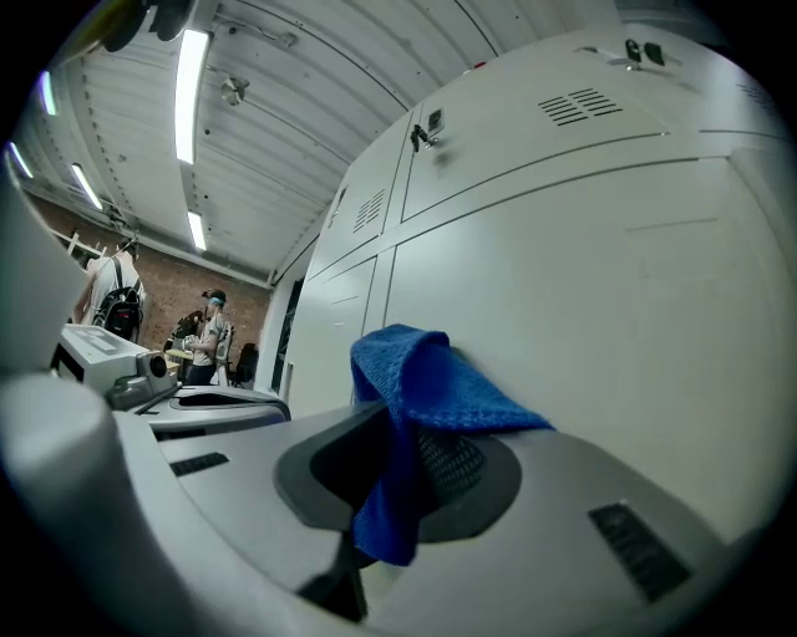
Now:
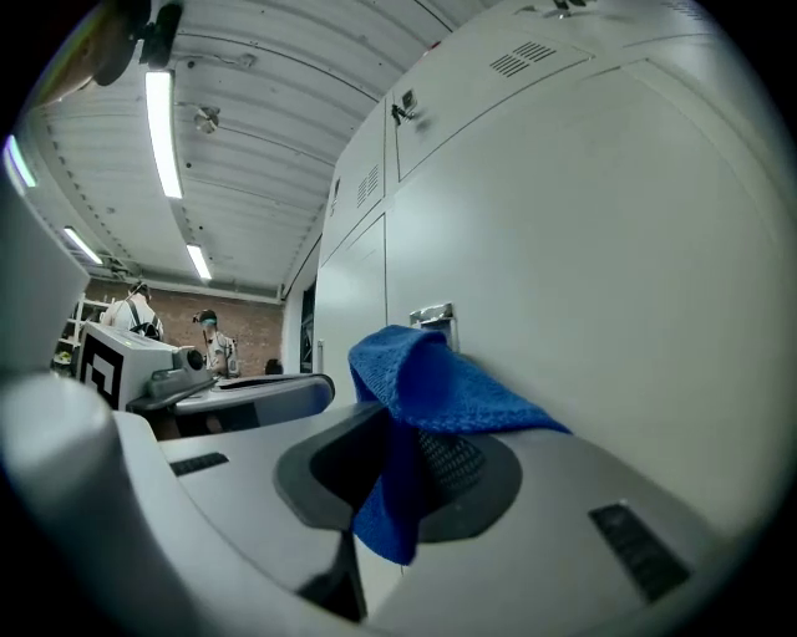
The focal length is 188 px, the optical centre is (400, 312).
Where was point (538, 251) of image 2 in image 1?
[532, 401]
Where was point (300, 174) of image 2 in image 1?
[315, 166]
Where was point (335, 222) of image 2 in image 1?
[330, 237]
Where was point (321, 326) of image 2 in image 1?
[295, 348]
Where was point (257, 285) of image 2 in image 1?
[249, 265]
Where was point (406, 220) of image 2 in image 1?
[397, 279]
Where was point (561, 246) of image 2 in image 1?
[559, 406]
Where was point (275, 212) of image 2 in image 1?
[282, 197]
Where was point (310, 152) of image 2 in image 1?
[329, 146]
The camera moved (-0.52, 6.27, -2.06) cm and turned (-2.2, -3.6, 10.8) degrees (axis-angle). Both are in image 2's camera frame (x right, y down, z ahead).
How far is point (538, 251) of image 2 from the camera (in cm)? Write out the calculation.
Match in image 1: (532, 401)
Lens distortion: too large to triangulate
Depth ≈ 9.3 cm
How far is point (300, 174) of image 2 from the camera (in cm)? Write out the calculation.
Match in image 1: (315, 166)
Lens distortion: too large to triangulate
Depth ≈ 156.9 cm
